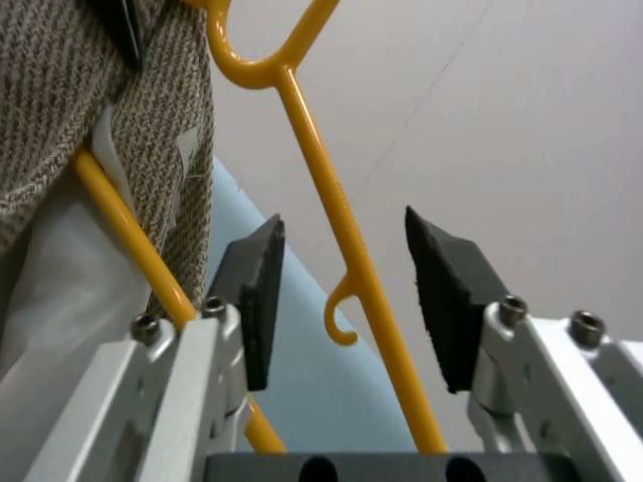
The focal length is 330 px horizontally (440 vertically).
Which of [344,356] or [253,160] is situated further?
[253,160]

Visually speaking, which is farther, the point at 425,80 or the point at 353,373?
the point at 425,80

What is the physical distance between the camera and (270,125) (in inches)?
34.35

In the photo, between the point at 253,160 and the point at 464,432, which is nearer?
the point at 464,432

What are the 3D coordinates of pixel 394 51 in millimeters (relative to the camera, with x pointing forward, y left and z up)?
(832, -195, 367)

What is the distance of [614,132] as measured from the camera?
2.197 ft

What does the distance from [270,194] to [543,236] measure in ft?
1.999

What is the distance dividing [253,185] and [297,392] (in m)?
0.432

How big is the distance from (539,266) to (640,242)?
0.590ft

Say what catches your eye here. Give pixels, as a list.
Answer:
- garment (100, 90)
- hanger (342, 230)

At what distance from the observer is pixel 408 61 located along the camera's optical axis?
817mm

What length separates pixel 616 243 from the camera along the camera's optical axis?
2.057 feet

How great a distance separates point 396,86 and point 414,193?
219mm

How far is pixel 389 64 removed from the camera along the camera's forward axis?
2.716 feet

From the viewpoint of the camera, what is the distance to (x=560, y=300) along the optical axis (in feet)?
2.063

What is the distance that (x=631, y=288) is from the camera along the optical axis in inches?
23.85

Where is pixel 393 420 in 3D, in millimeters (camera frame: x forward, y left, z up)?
(539, -125, -221)

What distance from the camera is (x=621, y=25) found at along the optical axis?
0.711 metres
